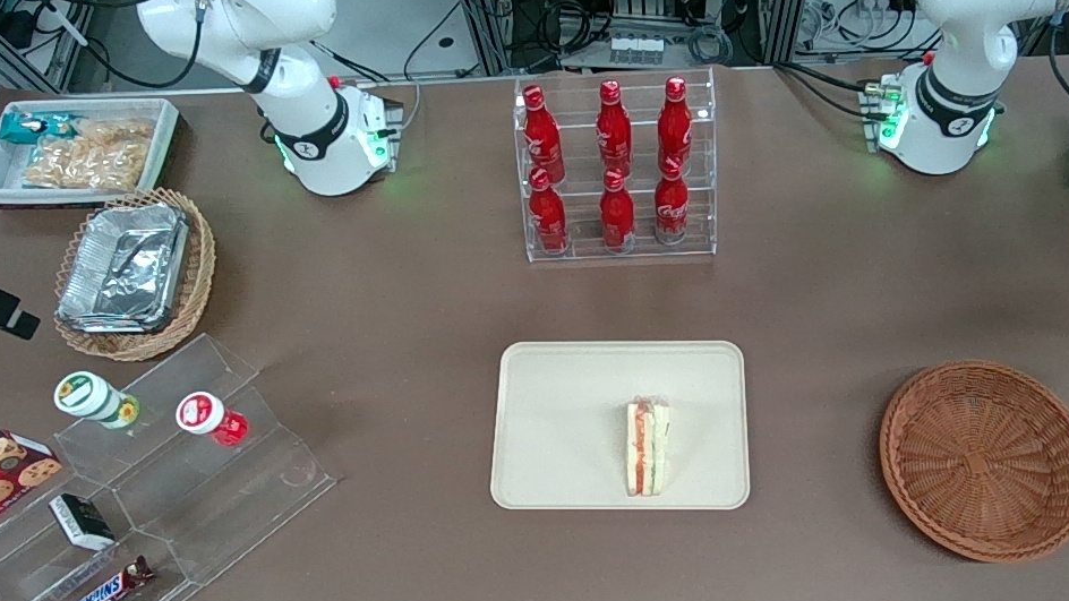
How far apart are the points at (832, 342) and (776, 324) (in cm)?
9.1
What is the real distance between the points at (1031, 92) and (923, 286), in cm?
45.2
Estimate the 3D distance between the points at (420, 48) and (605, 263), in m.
1.528
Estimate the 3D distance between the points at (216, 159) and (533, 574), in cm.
95.8
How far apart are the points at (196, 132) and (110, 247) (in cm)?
28.5
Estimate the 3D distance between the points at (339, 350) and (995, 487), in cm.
100.3
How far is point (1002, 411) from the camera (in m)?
1.085
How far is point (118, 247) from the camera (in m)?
1.228
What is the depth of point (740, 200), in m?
1.265
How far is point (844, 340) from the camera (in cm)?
115.9
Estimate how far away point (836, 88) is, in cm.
133.7
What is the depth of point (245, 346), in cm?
120.4
